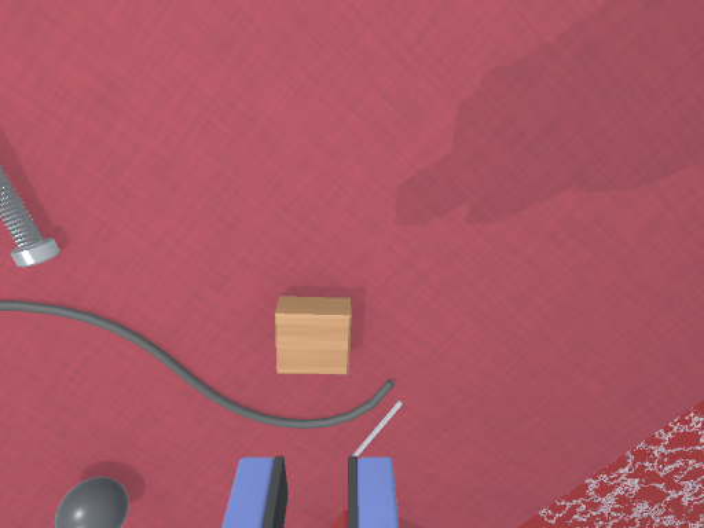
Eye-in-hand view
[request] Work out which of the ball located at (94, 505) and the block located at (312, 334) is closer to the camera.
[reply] the block
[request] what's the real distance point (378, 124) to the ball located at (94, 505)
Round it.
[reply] around 11 inches
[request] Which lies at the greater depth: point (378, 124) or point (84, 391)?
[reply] point (84, 391)
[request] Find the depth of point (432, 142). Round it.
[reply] around 8 inches
